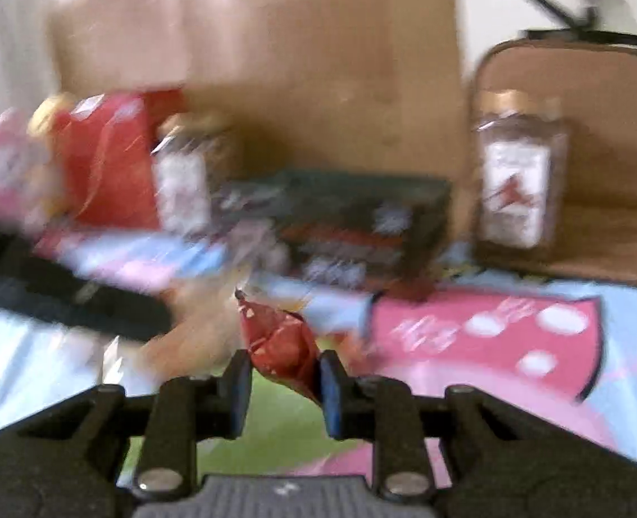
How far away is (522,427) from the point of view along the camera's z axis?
0.07 metres

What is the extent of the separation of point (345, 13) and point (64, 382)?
498 millimetres

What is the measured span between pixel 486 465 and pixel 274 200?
313 mm

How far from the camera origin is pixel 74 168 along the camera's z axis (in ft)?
1.78

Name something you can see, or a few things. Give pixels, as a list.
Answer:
- crinkled red snack packet [277, 344]

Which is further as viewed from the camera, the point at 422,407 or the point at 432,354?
the point at 432,354

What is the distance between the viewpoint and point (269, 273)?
37.9cm

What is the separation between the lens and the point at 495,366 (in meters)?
0.24

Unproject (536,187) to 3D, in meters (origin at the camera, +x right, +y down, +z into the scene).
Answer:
(0.206, -0.066, 0.352)

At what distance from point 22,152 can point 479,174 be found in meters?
0.63

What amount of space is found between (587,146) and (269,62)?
1.387ft

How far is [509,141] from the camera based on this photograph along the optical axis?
357 mm

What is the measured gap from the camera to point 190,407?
0.254 feet

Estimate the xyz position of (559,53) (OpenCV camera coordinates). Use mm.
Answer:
(277, -229, 374)

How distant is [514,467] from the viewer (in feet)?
0.19

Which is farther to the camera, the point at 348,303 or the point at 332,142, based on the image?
the point at 332,142

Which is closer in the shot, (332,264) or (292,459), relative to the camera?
(292,459)

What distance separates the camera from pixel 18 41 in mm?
663
